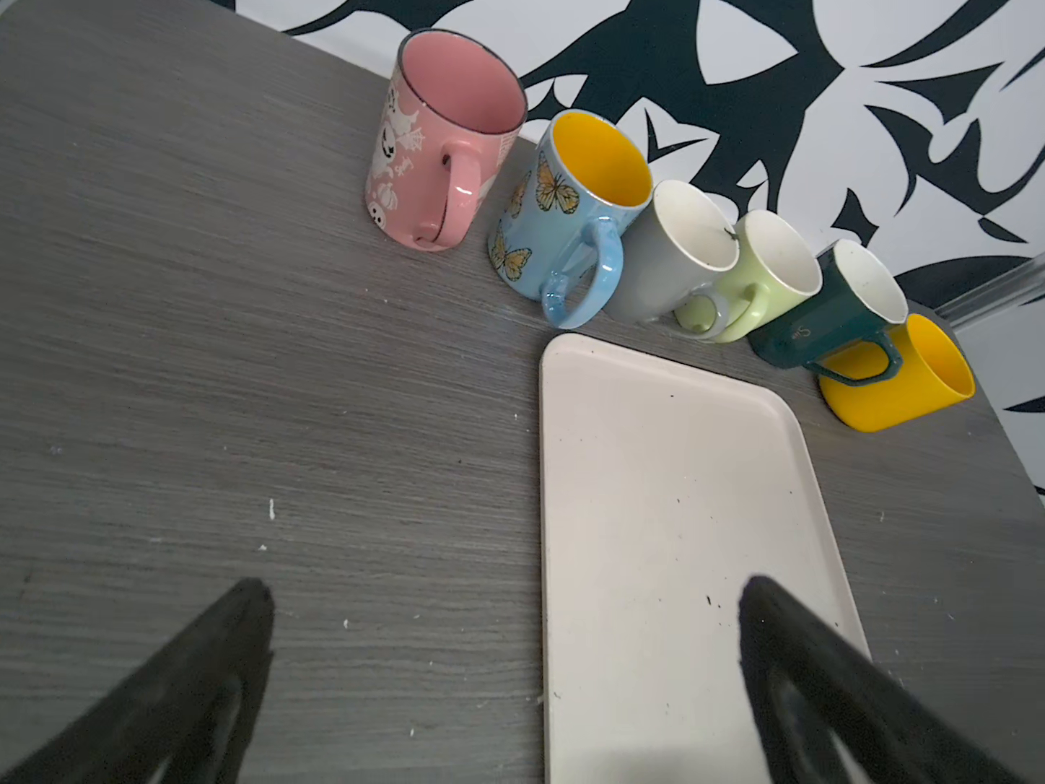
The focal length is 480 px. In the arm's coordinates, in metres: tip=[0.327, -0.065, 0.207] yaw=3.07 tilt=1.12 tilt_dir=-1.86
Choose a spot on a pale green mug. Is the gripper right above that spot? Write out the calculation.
Pale green mug: pixel (773, 280)
Where the gripper would land: (340, 659)
Gap right in the picture ≈ 0.273 m
Gap up in the picture ≈ 0.234 m
Picture right, in the arm's axes = (cos(yaw), sin(yaw)) = (cos(3.07), sin(3.07)) = (-0.997, 0.072)
Picture up, in the arm's axes = (-sin(yaw), cos(yaw)) = (-0.072, -0.997)
Move = gap right · picture right + gap up · picture up = 0.273 · (-0.997, 0.072) + 0.234 · (-0.072, -0.997) = (-0.289, -0.214) m
Target = tip + move = (0.327, -0.065) + (-0.289, -0.214) = (0.038, -0.279) m
Length of the move = √((-0.289)² + (-0.214)²) = 0.360 m
Lined up (within 0.02 m)? 0.360 ≥ 0.02, so no
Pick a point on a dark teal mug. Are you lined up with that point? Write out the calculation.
Dark teal mug: pixel (859, 304)
Where the gripper would land: (340, 659)
Gap right in the picture ≈ 0.362 m
Gap up in the picture ≈ 0.234 m
Picture right, in the arm's axes = (cos(yaw), sin(yaw)) = (cos(3.07), sin(3.07)) = (-0.997, 0.072)
Picture up, in the arm's axes = (-sin(yaw), cos(yaw)) = (-0.072, -0.997)
Move = gap right · picture right + gap up · picture up = 0.362 · (-0.997, 0.072) + 0.234 · (-0.072, -0.997) = (-0.378, -0.207) m
Target = tip + move = (0.327, -0.065) + (-0.378, -0.207) = (-0.051, -0.272) m
Length of the move = √((-0.378)² + (-0.207)²) = 0.431 m
Lined up (within 0.02 m)? 0.431 ≥ 0.02, so no
